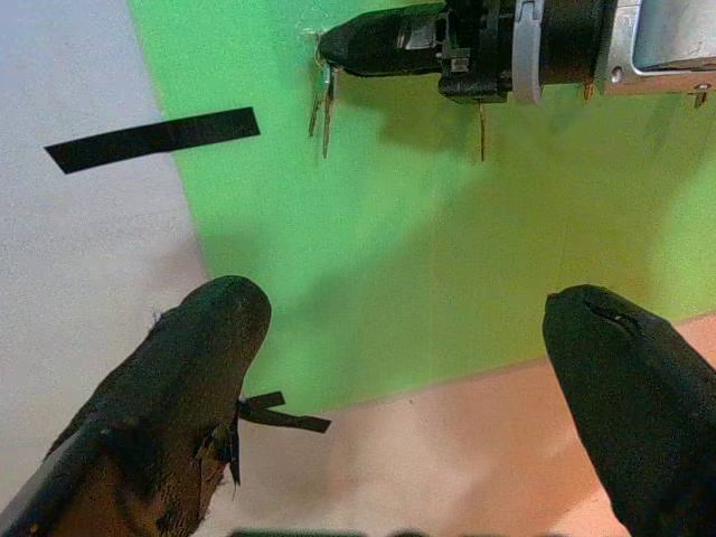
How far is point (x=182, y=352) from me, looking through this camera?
7.0cm
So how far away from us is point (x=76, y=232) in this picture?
27.0cm
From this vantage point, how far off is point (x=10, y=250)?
26.5cm
